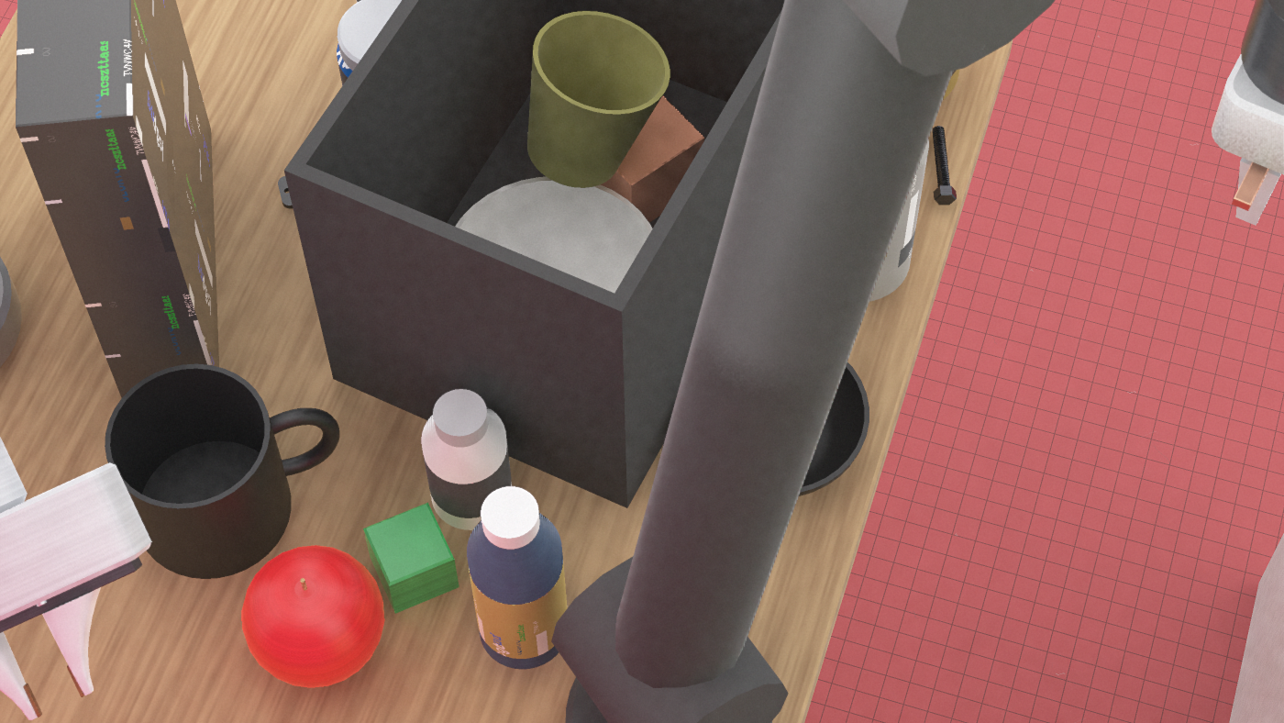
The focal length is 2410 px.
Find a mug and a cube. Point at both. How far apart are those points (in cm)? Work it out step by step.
Mug: at (201, 458), depth ~ 143.1 cm
Cube: at (411, 558), depth ~ 135.6 cm
Gap across the image ~ 14.2 cm
Depth gap = 143.1 - 135.6 = 7.5 cm
Total distance = sqrt(gap across the image**2 + depth gap**2) = sqrt(14.2**2 + 7.5**2) = 16.1 cm
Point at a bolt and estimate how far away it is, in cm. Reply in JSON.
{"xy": [942, 169], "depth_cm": 152.6}
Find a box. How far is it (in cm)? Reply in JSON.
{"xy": [124, 173], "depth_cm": 125.9}
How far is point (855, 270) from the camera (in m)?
0.942
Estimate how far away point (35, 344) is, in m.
1.476
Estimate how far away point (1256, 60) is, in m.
1.117
